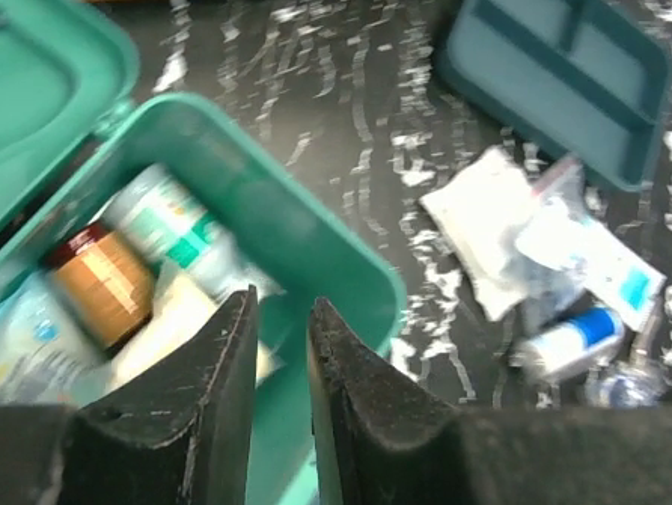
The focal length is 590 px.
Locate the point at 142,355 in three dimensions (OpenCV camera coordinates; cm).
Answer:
(-9.3, 4.9, 27.6)

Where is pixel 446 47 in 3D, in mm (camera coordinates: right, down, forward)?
(84, -157, 454)

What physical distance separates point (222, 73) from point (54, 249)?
0.169m

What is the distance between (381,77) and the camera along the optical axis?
450mm

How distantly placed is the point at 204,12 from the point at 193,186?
14.3 cm

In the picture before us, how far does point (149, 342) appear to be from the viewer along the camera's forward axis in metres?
0.279

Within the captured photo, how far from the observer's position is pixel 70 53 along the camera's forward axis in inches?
10.05

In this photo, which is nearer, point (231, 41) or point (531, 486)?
point (531, 486)

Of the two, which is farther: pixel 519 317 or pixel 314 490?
pixel 519 317

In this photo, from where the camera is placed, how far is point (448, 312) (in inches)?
17.62

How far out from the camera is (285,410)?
31.3 cm

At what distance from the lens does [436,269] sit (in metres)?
0.448

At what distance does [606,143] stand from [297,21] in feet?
0.987

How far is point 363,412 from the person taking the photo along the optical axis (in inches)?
3.12

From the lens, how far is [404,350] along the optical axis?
0.427 metres

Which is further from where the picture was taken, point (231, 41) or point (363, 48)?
point (363, 48)

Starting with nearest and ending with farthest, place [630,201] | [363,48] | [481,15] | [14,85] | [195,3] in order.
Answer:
[14,85], [195,3], [363,48], [481,15], [630,201]

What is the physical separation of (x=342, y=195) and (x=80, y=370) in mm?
210

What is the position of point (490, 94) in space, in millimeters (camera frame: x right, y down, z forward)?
(118, -122, 461)

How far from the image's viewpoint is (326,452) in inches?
4.18

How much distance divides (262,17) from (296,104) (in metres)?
0.067

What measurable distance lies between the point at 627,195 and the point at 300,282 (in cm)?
34.9

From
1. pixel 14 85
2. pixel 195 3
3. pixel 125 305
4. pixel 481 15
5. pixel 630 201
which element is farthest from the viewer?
pixel 630 201
